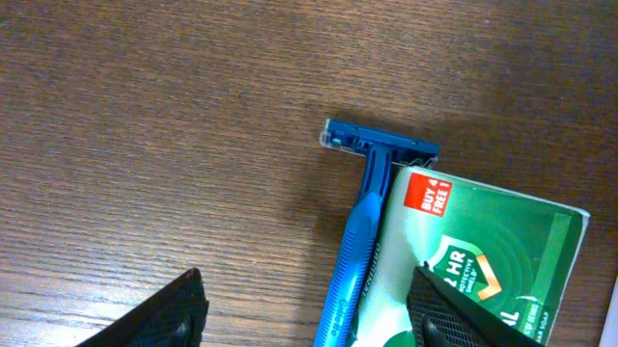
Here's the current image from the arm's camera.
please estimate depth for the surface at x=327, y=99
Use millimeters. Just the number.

123

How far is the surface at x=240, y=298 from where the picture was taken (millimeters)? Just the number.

128

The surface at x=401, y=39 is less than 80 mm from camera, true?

No

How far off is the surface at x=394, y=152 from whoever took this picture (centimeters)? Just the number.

11

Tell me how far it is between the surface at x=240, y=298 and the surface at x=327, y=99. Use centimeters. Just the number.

9

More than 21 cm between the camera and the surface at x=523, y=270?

No

